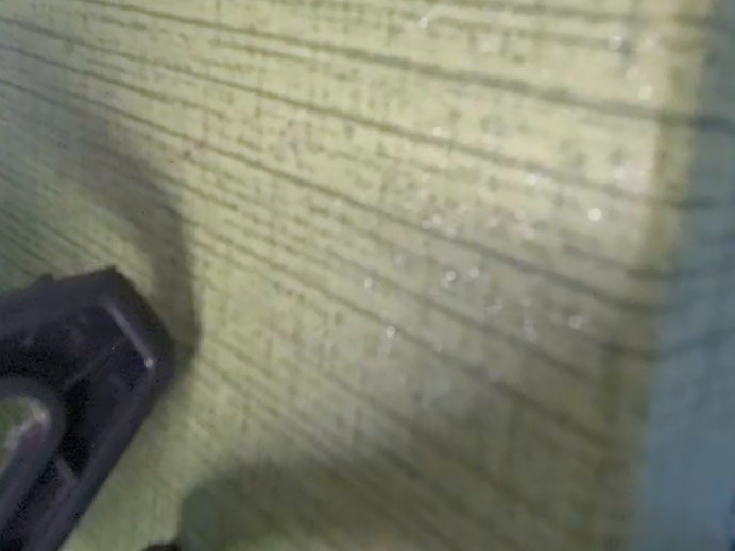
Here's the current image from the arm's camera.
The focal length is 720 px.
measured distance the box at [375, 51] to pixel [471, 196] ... 0.7 in.
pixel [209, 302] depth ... 3.7 in.
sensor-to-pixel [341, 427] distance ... 3.1 in.
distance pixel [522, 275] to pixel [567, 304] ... 0.2 in.
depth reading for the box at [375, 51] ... 2.7 in.
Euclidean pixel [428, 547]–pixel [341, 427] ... 0.6 in.
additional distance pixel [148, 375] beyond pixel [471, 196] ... 1.3 in.
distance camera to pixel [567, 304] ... 2.2 in.
